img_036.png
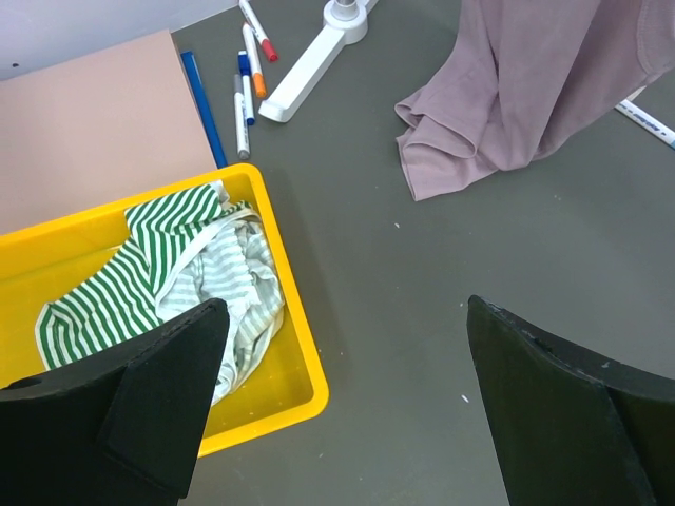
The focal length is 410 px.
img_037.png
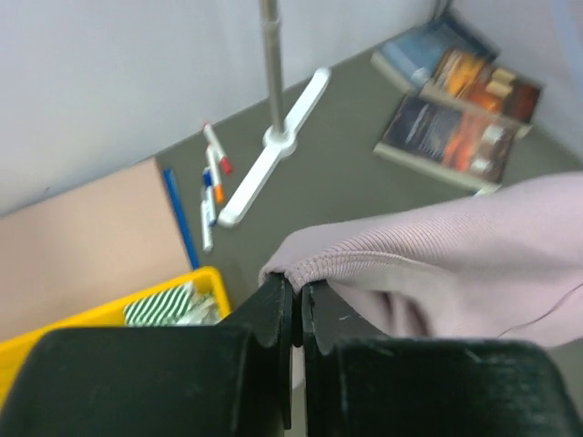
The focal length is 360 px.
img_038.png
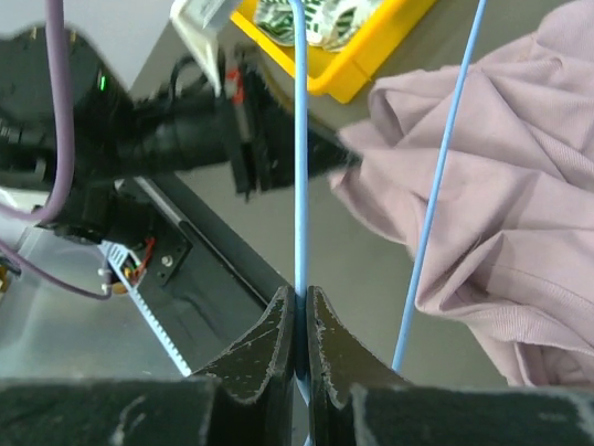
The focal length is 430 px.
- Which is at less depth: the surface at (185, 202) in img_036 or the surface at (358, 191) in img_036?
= surface at (185, 202) in img_036
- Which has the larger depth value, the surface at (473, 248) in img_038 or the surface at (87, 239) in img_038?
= surface at (87, 239) in img_038
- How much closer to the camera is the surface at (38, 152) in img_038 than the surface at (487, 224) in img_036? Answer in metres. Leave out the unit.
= 0.158
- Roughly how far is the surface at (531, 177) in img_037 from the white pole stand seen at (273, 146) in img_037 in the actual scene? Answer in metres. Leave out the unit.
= 0.446
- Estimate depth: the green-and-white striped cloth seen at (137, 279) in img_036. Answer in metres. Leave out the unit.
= 0.398
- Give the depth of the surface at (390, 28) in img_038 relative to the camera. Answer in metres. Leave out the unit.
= 0.418
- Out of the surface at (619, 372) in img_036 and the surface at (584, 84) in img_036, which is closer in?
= surface at (619, 372) in img_036
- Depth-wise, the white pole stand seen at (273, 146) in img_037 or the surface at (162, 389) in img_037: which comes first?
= surface at (162, 389) in img_037
